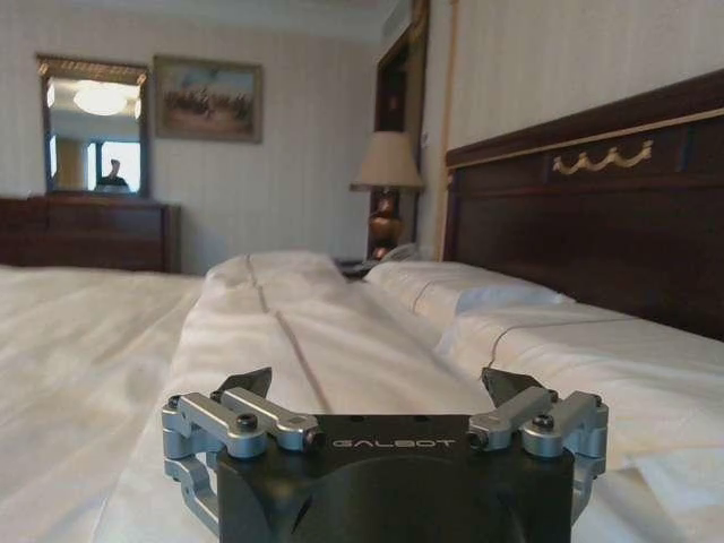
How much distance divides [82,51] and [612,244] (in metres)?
3.73

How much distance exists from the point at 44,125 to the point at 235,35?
1558 millimetres

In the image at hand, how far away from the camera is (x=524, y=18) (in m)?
1.62

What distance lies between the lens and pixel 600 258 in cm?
119.7

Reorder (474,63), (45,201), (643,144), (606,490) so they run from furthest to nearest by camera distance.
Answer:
(45,201), (474,63), (643,144), (606,490)

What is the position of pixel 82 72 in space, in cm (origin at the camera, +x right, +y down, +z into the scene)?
(-201.0, -147.6, 320.3)

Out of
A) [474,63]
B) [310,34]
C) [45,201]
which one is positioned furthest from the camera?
[310,34]

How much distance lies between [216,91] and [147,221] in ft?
3.92

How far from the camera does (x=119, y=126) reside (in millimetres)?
3313

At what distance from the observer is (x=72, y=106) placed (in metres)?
3.23

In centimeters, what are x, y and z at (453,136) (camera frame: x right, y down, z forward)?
(47.8, -69.4, 221.2)

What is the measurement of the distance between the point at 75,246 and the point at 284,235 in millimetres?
1510

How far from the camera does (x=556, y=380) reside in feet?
2.23

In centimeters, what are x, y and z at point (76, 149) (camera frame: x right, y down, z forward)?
(-209.7, -93.4, 327.6)

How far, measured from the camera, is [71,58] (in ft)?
10.39

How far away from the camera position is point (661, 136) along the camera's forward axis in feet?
3.30

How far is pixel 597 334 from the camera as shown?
791mm

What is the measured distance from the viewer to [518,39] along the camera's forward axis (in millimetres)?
1659

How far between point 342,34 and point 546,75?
2.59m

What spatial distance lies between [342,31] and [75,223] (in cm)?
249.9

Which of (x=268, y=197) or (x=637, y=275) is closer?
(x=637, y=275)
